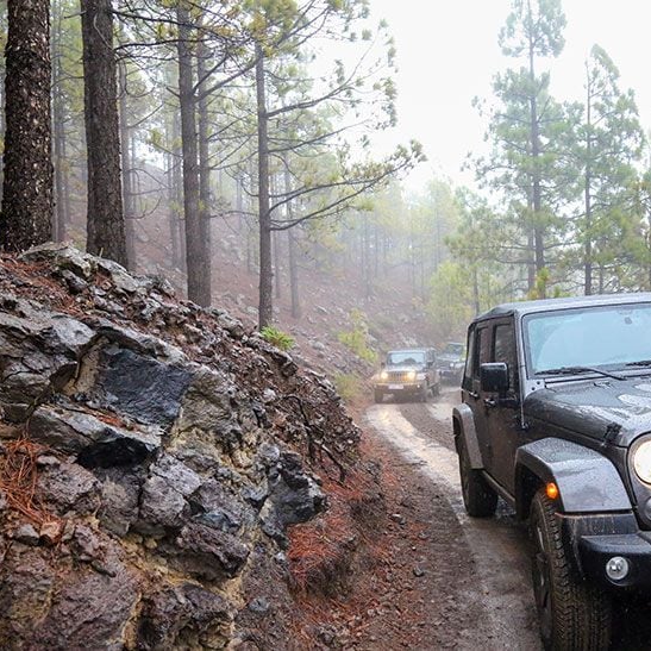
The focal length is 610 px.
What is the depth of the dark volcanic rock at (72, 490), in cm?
299.6
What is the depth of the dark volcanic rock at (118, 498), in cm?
315.6
